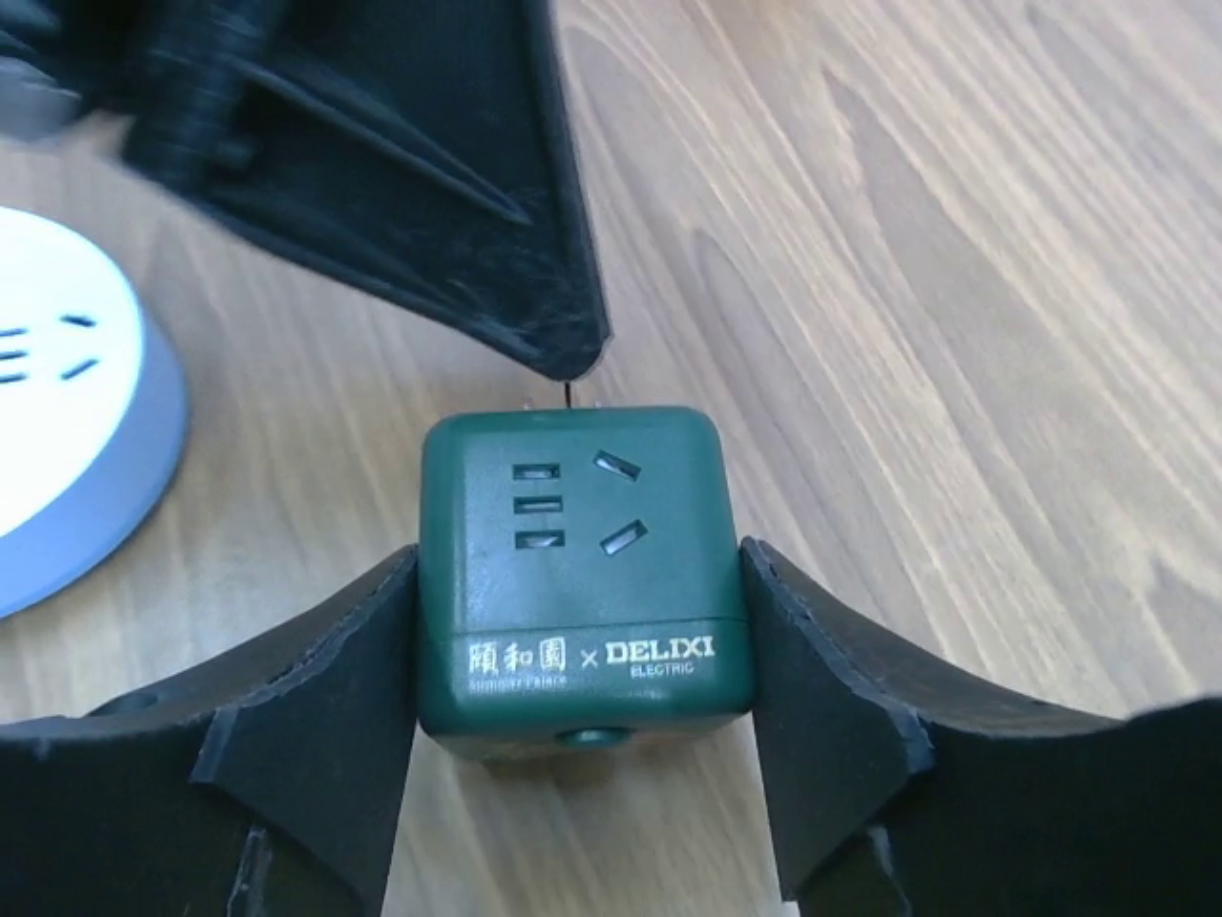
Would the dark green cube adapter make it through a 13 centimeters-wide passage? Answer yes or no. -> Yes.
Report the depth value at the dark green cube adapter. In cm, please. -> Close to 12.3 centimeters.
